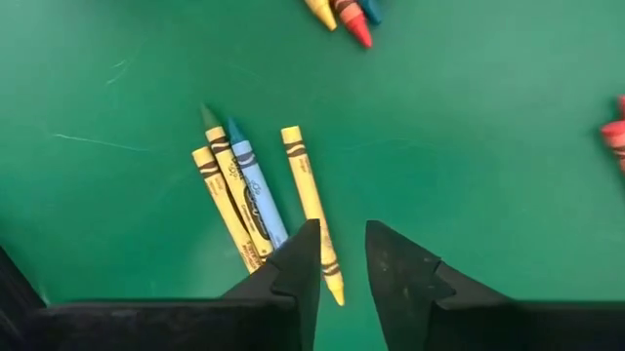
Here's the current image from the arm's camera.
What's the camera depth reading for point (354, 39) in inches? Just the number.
5.5

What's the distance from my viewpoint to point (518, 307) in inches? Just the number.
1.4

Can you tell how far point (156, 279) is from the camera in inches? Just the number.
6.8

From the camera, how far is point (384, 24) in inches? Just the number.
5.4

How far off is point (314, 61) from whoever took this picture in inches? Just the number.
5.6

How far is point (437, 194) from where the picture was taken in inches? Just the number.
5.9

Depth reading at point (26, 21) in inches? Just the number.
6.0

